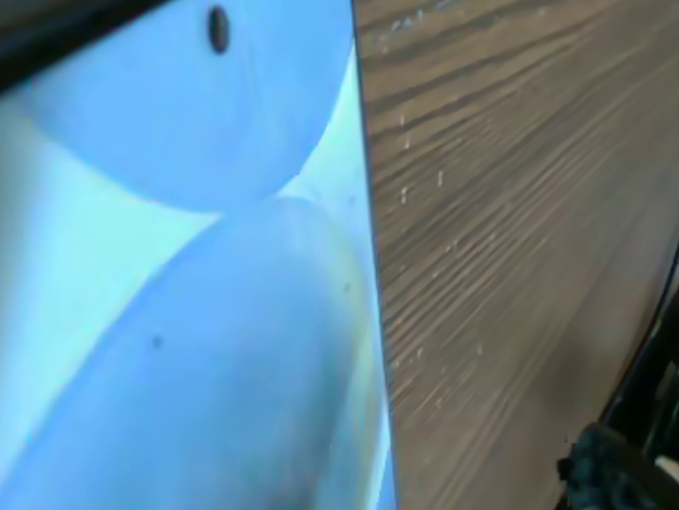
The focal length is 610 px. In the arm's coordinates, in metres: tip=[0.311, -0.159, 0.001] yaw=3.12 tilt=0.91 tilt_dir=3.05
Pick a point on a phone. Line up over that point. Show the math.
Phone: at (93, 401)
Spot straight below the gripper: (316, 414)
Gap right in the picture: about -0.036 m
Gap up in the picture: about 0.033 m
Picture right, in the arm's axes = (cos(yaw), sin(yaw)) = (cos(3.12), sin(3.12)) = (-1.000, 0.022)
Picture up, in the arm's axes = (-sin(yaw), cos(yaw)) = (-0.022, -1.000)
Move = gap right * picture right + gap up * picture up = -0.036 * (-1.000, 0.022) + 0.033 * (-0.022, -1.000) = (0.035, -0.034) m
Goal = tip + move = (0.311, -0.159) + (0.035, -0.034) = (0.346, -0.193) m
Distance to move = sqrt(0.035^2 + (-0.034)^2) = 0.049 m
Lined up before the move (within 0.02 m)? 0.049 >= 0.02, so no
